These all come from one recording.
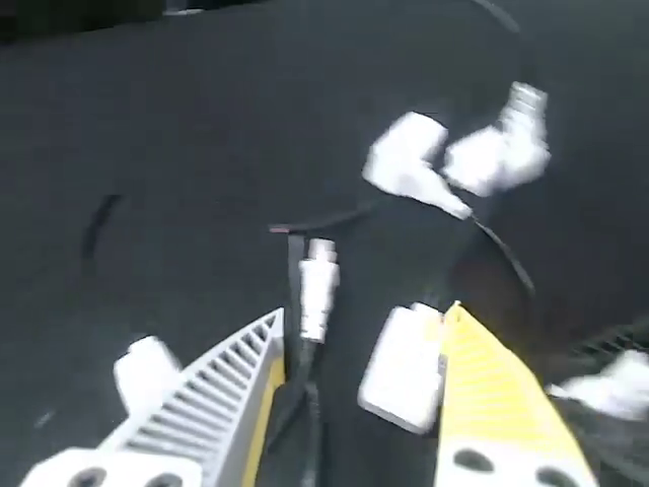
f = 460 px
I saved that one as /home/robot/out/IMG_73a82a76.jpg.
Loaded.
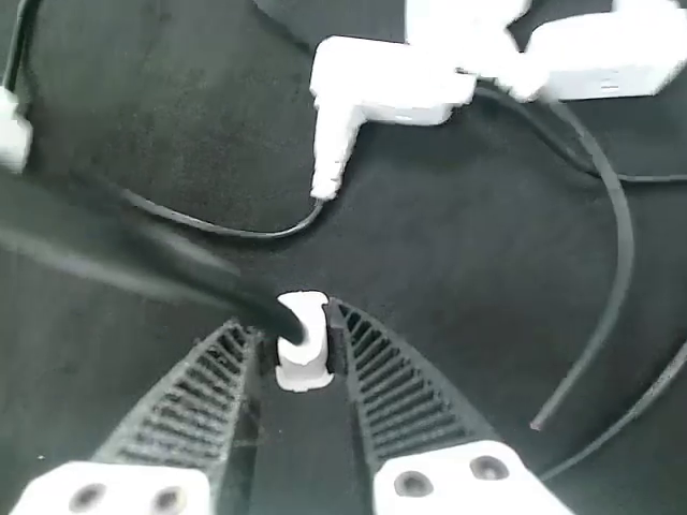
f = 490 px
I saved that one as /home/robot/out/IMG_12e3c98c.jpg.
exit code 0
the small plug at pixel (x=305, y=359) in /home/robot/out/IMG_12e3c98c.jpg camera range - 11.7 cm
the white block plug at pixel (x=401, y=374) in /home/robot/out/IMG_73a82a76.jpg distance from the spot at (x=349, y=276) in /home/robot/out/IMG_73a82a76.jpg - 6.5 cm
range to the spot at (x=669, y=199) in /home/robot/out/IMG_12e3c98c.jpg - 18.3 cm
